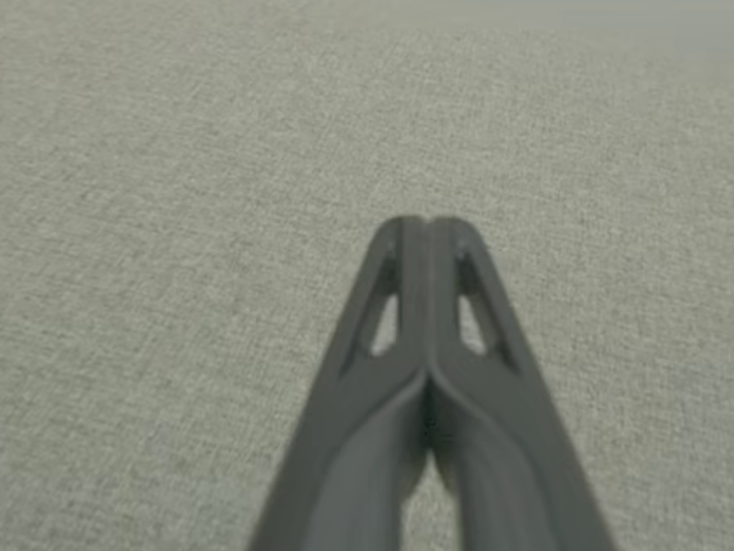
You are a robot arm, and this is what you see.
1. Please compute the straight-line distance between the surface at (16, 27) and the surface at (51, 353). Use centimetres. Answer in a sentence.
The surface at (16, 27) and the surface at (51, 353) are 19.3cm apart.
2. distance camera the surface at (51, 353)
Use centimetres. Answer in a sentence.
The camera depth at the surface at (51, 353) is 23.0cm.
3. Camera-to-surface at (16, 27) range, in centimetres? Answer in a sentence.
By my estimate, the surface at (16, 27) is 36.2cm from the camera.
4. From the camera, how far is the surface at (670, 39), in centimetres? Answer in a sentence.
The surface at (670, 39) lies at roughly 69.3cm from the camera.
